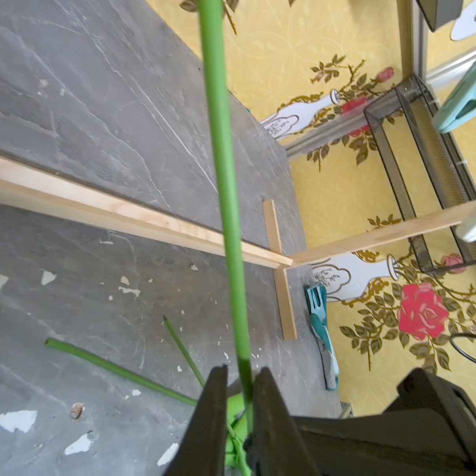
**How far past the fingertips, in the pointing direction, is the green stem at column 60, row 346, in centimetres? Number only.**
8.0

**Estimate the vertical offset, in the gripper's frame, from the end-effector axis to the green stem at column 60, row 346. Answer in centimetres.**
down 7.5

